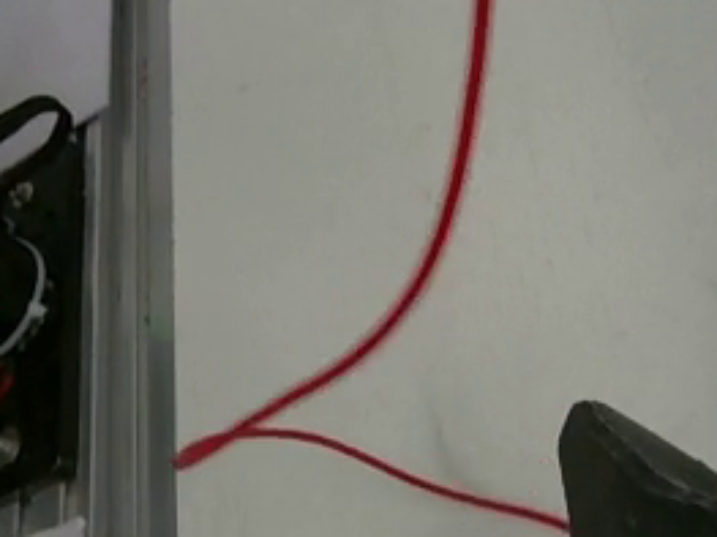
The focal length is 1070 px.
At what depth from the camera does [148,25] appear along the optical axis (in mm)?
620

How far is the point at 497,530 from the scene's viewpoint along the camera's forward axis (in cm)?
35.0

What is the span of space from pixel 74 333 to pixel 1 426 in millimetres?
57

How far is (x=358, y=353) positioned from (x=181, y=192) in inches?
5.99

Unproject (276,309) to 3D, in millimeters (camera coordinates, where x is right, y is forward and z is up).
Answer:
(-35, 449, -17)

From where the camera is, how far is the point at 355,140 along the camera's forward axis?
1.529 feet

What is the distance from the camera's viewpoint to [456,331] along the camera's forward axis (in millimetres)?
393

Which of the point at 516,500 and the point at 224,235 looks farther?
the point at 224,235

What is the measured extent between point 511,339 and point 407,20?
172 millimetres

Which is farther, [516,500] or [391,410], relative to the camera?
[391,410]

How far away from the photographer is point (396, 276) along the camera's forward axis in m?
0.420

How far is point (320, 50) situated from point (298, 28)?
0.080 feet

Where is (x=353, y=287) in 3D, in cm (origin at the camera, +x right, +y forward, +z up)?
(-0.3, 43.1, -0.8)

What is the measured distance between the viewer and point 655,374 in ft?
1.124

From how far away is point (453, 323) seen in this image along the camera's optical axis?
395 mm

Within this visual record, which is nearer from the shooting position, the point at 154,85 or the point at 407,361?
the point at 407,361

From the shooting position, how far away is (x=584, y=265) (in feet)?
1.228
